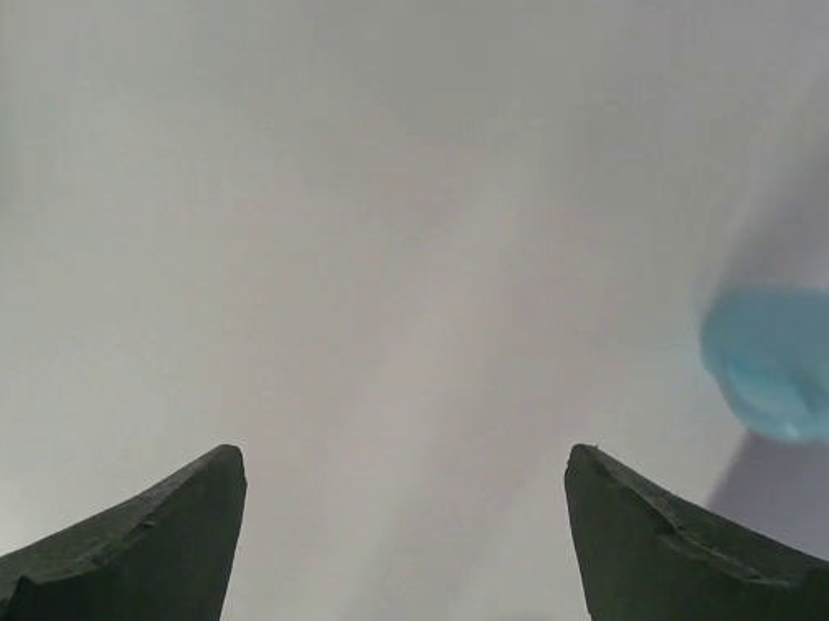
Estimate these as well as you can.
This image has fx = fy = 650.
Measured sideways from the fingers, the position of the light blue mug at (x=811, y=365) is 21.2cm to the right.
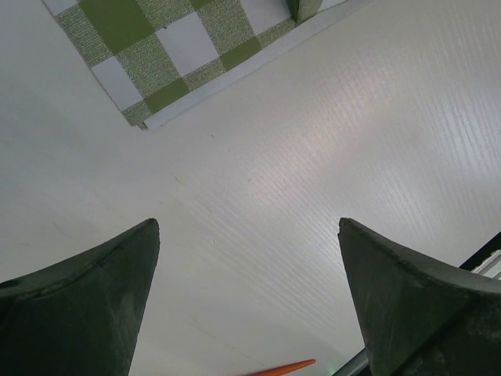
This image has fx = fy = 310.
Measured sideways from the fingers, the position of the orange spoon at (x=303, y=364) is 5.4cm to the right.
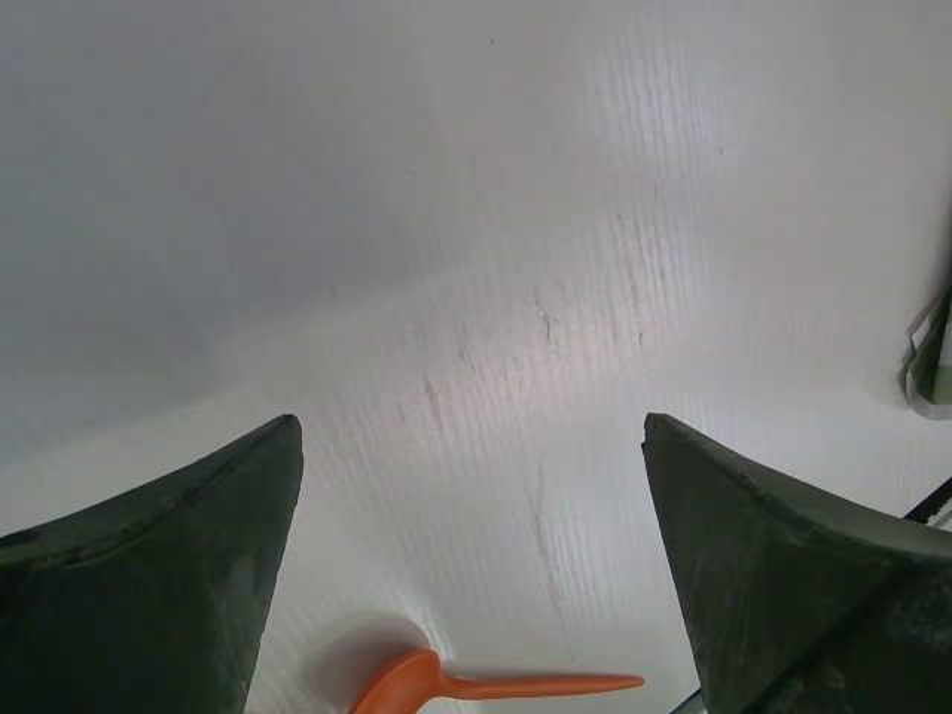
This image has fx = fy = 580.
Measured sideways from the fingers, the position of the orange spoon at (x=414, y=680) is 2.3cm to the left.
